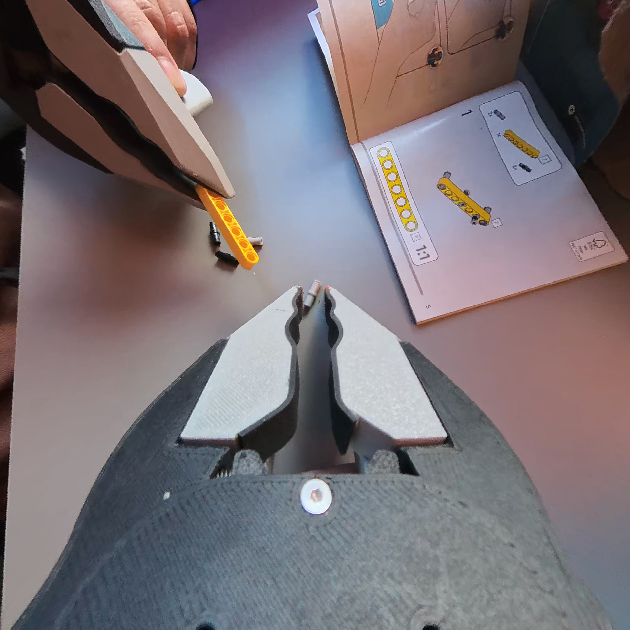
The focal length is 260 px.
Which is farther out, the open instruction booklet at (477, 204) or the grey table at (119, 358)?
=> The grey table is the more distant one.
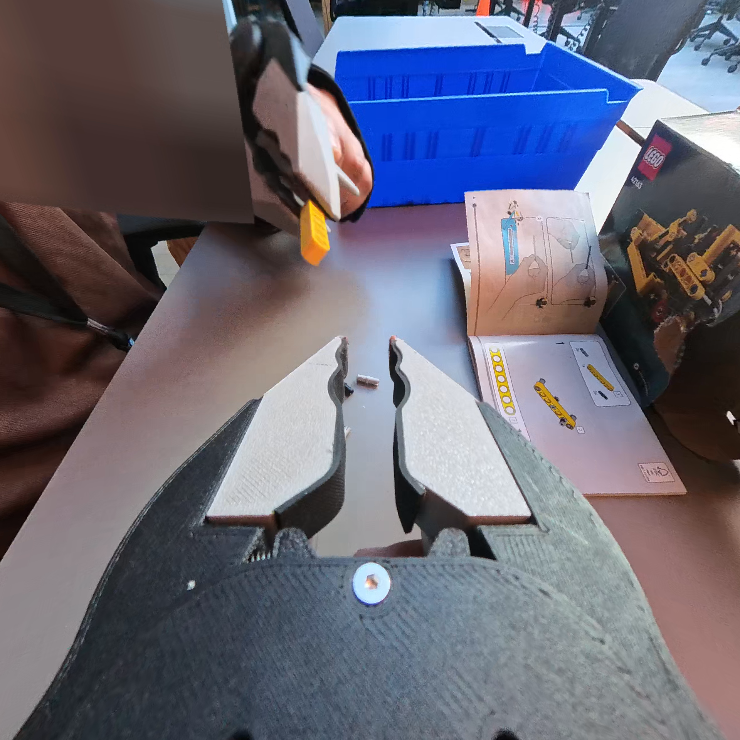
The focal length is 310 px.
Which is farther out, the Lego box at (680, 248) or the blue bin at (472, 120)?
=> The blue bin is the more distant one.
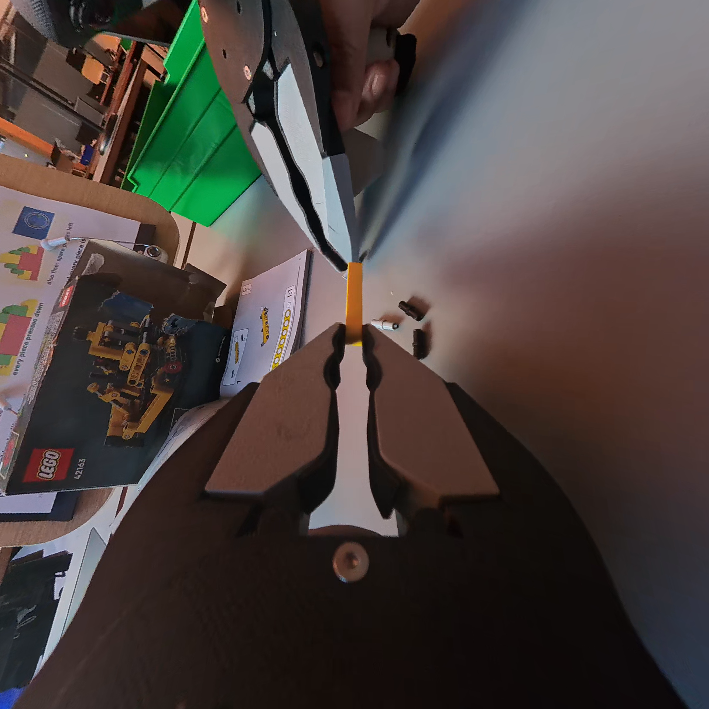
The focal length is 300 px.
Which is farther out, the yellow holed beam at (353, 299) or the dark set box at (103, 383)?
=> The dark set box is the more distant one.
